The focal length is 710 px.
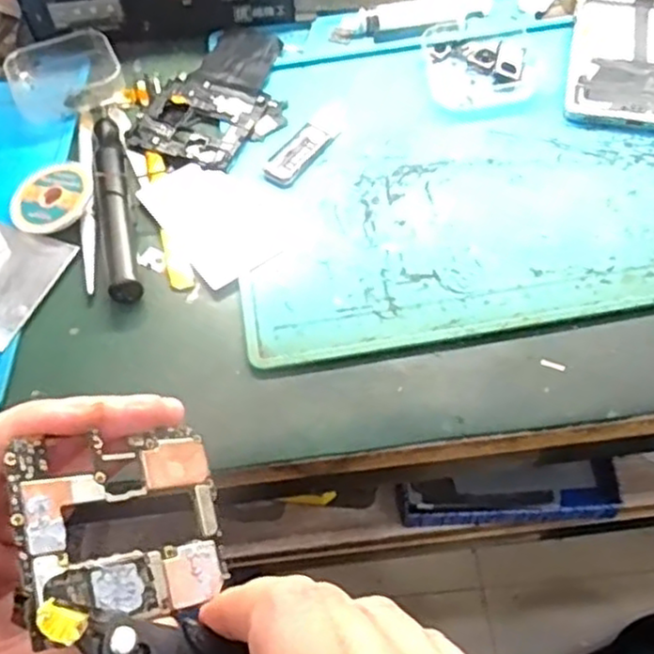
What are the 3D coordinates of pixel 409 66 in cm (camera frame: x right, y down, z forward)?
(4.9, -15.6, 42.6)

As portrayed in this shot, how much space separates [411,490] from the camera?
1.435ft

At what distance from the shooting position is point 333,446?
30.5cm

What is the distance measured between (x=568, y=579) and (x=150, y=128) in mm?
877

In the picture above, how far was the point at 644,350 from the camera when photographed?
0.32 meters

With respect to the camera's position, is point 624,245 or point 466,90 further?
point 466,90

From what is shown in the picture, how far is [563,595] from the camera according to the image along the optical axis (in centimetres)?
99.1

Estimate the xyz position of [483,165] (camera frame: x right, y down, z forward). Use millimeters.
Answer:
(85, -88, 386)

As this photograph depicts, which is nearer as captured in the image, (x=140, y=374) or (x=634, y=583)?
(x=140, y=374)

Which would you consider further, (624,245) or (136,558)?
(624,245)

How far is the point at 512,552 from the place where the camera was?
1.02 m

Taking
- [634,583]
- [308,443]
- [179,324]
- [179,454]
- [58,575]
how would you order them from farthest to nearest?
[634,583]
[179,324]
[308,443]
[179,454]
[58,575]

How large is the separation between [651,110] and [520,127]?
0.236 ft

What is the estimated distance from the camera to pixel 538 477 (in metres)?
0.43

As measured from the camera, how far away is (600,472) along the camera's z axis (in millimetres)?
432

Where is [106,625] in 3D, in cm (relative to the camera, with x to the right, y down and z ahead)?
(-5.9, 8.0, 18.8)

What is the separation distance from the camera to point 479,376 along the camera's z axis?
32.0cm

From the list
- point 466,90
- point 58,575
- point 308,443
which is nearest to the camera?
point 58,575

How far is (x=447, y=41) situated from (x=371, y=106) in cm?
6.9

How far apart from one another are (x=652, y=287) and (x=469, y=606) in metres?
0.79

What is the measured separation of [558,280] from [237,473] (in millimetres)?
178

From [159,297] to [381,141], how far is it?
152 mm

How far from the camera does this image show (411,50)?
1.415 ft
